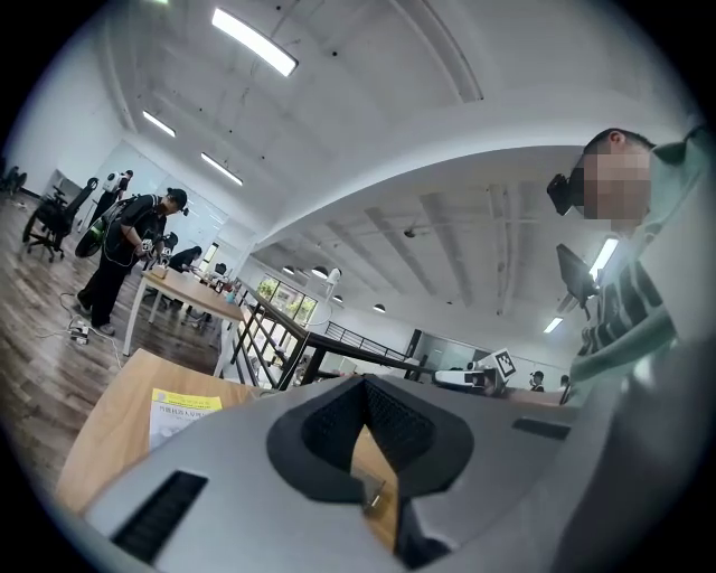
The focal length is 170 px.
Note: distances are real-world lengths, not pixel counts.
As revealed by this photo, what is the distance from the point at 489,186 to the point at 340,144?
237.3 cm

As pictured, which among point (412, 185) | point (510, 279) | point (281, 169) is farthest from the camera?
point (281, 169)

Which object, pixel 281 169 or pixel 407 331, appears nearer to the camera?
pixel 281 169

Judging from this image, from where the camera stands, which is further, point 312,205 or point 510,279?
point 510,279

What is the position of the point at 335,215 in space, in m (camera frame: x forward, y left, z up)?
(1.769, 0.278, 0.820)

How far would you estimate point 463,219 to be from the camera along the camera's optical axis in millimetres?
2707

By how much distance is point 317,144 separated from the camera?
2460 mm

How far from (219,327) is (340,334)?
19.594 feet

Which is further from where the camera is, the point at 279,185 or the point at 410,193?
the point at 279,185

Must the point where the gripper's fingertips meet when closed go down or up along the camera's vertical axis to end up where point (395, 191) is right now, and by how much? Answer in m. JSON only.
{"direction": "up", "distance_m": 0.786}

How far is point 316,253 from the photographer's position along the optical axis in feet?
23.237

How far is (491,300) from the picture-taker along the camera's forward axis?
4.691 metres

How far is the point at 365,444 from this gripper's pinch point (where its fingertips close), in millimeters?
642

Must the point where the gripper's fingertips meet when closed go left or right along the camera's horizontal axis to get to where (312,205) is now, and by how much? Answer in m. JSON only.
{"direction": "left", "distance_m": 0.670}

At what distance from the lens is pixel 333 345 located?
1.058 m

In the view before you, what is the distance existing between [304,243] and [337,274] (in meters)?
6.074

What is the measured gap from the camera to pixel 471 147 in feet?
2.246

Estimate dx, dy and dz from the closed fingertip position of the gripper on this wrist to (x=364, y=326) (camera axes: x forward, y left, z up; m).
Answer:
(7.879, -0.179, -1.717)

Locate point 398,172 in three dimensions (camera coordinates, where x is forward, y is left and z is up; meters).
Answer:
(1.016, -0.266, 0.805)

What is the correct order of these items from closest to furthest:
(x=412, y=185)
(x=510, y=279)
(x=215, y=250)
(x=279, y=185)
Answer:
(x=412, y=185)
(x=510, y=279)
(x=279, y=185)
(x=215, y=250)

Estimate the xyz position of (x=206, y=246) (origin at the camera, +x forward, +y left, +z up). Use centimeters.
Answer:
(342.9, 399.3, 111.1)

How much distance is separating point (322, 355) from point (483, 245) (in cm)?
366.3

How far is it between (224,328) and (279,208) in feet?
12.310

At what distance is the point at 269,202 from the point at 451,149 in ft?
17.417

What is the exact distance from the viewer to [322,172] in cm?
311.4

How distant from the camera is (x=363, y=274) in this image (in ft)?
24.290

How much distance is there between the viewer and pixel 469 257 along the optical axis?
3.585 m
